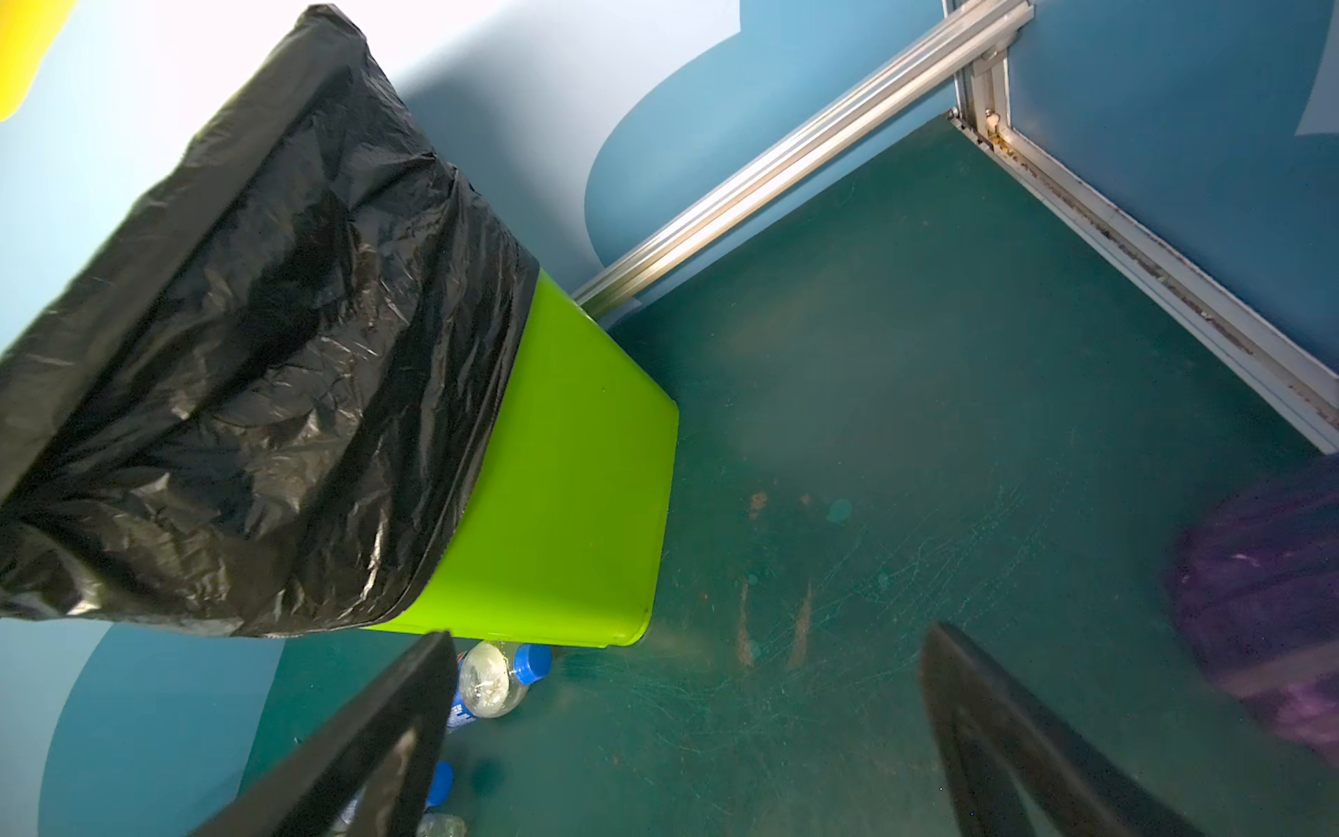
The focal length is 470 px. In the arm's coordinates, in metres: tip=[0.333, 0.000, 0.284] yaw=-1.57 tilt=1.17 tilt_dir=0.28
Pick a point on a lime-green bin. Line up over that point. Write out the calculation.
Lime-green bin: pixel (546, 573)
Where the gripper would land: (916, 717)
Error right in the picture: about -0.182 m
Error up in the picture: about 0.075 m
Picture right, in the arm's axes = (cos(yaw), sin(yaw)) = (cos(-1.57), sin(-1.57)) = (0.001, -1.000)
Picture up, in the arm's axes = (-sin(yaw), cos(yaw)) = (1.000, 0.001)
Move = error right * picture right + error up * picture up = -0.182 * (0.001, -1.000) + 0.075 * (1.000, 0.001) = (0.075, 0.182) m
Target = tip + move = (0.333, 0.000) + (0.075, 0.182) = (0.408, 0.182) m
Distance to move = sqrt(0.075^2 + 0.182^2) = 0.197 m
Lined up to begin with (within 0.02 m)? 0.197 >= 0.02, so no
